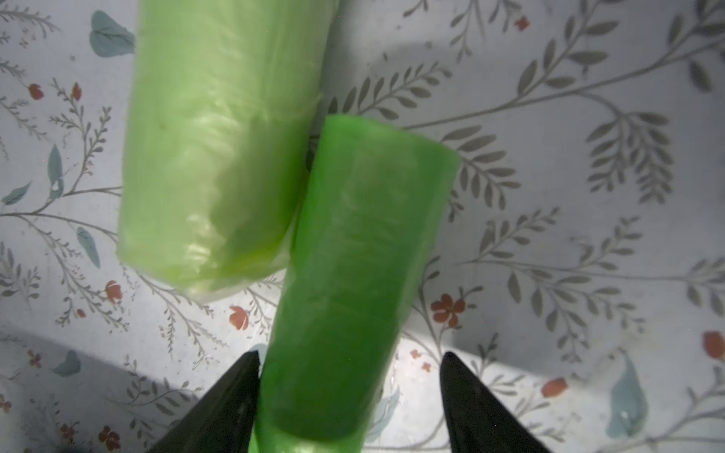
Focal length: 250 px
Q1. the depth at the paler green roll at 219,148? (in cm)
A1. About 6.2 cm from the camera.

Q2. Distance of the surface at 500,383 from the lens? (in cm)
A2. Depth: 10.0 cm.

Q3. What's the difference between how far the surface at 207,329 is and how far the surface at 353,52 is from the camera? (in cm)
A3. Something like 3.3 cm.

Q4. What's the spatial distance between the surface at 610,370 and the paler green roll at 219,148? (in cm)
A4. Just about 14.5 cm.

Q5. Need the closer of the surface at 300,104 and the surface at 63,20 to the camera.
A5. The surface at 300,104 sits closer.

